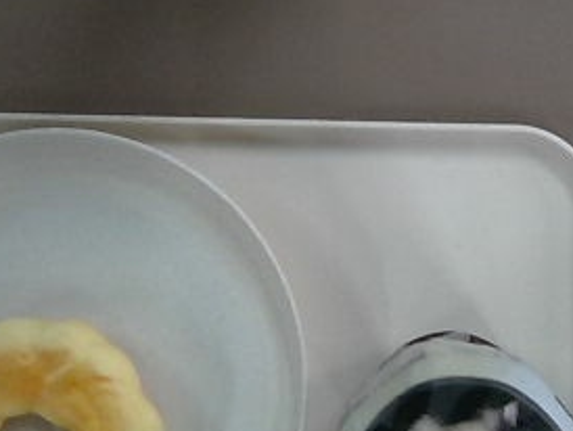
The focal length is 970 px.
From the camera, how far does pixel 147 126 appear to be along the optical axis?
40.7cm

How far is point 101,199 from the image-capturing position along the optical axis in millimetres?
401

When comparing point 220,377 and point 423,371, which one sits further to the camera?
point 220,377

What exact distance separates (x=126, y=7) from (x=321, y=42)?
3.33 inches

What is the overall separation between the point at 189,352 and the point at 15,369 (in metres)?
0.065

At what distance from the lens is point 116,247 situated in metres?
0.401

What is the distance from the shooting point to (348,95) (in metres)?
0.402

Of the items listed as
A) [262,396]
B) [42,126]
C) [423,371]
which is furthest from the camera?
[42,126]

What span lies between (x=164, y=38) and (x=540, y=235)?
0.582ft

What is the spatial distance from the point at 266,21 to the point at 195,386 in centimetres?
15.3

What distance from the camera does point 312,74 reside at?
1.327ft

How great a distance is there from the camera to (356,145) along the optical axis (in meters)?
0.397

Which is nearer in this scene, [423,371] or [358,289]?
[423,371]

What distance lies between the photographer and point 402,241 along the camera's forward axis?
1.285 feet

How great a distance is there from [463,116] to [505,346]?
0.096 metres

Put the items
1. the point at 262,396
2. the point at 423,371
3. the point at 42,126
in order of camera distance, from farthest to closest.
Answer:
1. the point at 42,126
2. the point at 262,396
3. the point at 423,371

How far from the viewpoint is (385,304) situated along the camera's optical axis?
0.390m

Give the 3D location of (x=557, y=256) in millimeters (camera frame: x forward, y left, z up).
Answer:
(383, -109, -17)

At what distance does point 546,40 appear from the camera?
15.52 inches

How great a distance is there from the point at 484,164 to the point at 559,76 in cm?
4.9

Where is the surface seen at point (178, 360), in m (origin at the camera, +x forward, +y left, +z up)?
(0.394, 0.043, -0.058)

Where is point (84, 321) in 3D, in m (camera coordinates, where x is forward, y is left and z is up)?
(0.401, 0.081, -0.042)
